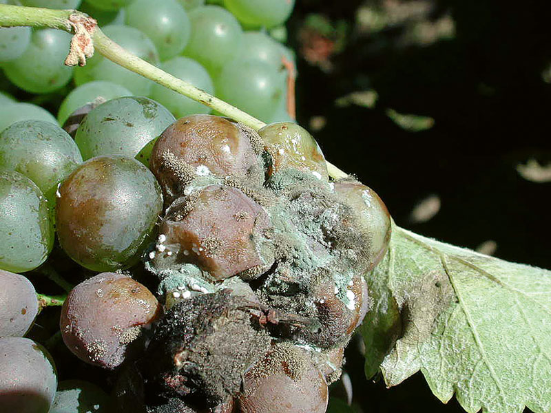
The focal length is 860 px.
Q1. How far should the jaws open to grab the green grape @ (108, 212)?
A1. 13 millimetres.

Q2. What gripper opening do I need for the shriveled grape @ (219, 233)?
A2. 14 millimetres.

